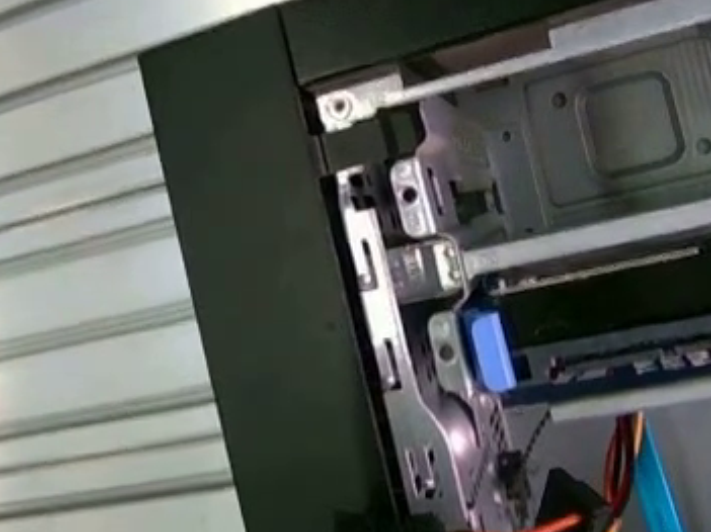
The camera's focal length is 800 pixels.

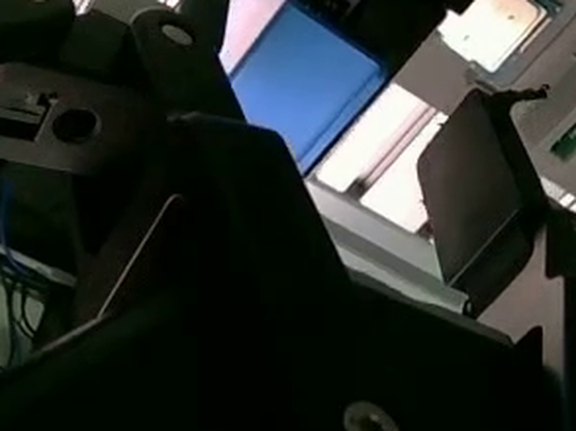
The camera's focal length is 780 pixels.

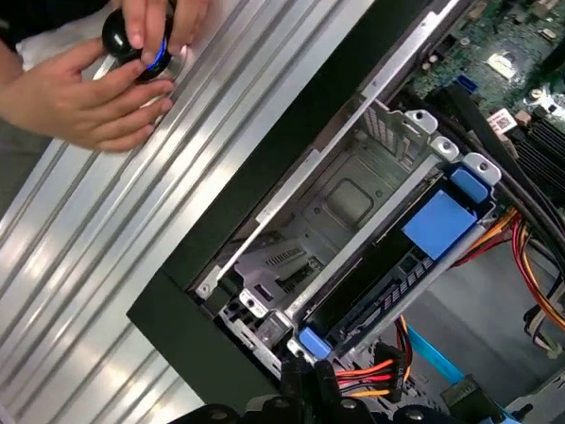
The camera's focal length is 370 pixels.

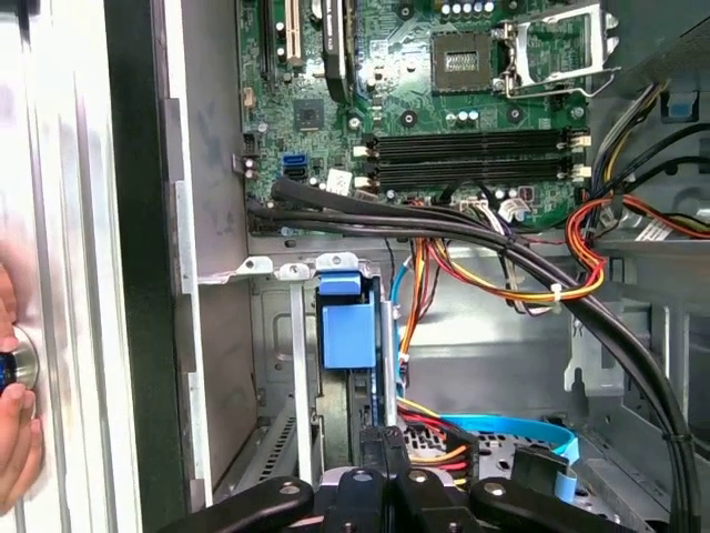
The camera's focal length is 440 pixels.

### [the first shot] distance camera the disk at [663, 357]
Its depth is about 17.5 cm.

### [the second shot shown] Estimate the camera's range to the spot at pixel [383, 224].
Roughly 35.1 cm from the viewpoint.

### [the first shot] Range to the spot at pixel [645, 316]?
It's about 17.4 cm away.

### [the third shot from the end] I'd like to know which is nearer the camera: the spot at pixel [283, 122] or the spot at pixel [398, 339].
The spot at pixel [398, 339] is in front.

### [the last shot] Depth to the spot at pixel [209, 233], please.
Estimated at 26.0 cm.

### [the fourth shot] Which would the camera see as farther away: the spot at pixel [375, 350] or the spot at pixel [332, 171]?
That would be the spot at pixel [332, 171].

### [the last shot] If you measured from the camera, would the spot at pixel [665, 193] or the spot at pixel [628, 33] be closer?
The spot at pixel [628, 33] sits closer.

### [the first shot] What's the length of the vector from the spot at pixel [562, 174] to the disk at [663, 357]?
They're about 15.6 cm apart.

